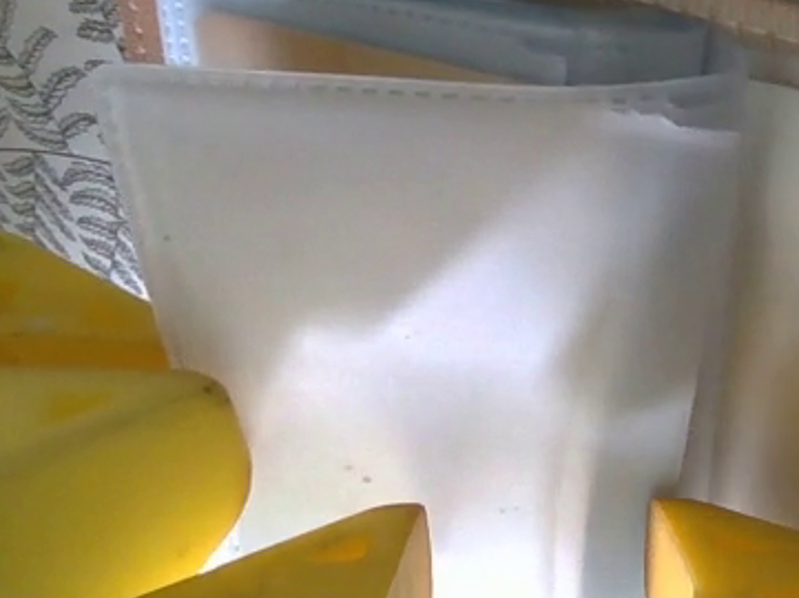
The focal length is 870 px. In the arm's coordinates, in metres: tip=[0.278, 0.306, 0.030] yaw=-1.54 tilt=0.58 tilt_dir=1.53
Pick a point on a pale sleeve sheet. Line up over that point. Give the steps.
Pale sleeve sheet: at (459, 284)
Going straight down, the gripper lands at: (567, 511)
Error right in the picture: about -0.011 m
Error up in the picture: about 0.026 m
Picture right, in the arm's axes = (cos(yaw), sin(yaw)) = (cos(-1.54), sin(-1.54)) = (0.031, -1.000)
Picture up, in the arm's axes = (-sin(yaw), cos(yaw)) = (1.000, 0.031)
Move = error right * picture right + error up * picture up = -0.011 * (0.031, -1.000) + 0.026 * (1.000, 0.031) = (0.026, 0.012) m
Target = tip + move = (0.278, 0.306) + (0.026, 0.012) = (0.304, 0.318) m
Distance to move = sqrt(0.026^2 + 0.012^2) = 0.029 m
Lined up before moving (within 0.02 m)? 0.029 >= 0.02, so no
